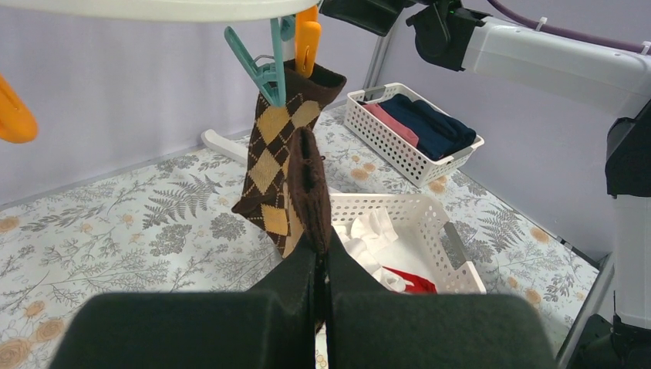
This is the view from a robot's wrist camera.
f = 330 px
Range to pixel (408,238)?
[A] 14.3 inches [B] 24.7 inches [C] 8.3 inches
B
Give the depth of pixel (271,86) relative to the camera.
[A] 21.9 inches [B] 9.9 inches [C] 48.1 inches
B
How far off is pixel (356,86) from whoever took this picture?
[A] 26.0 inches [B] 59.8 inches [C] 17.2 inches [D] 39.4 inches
D
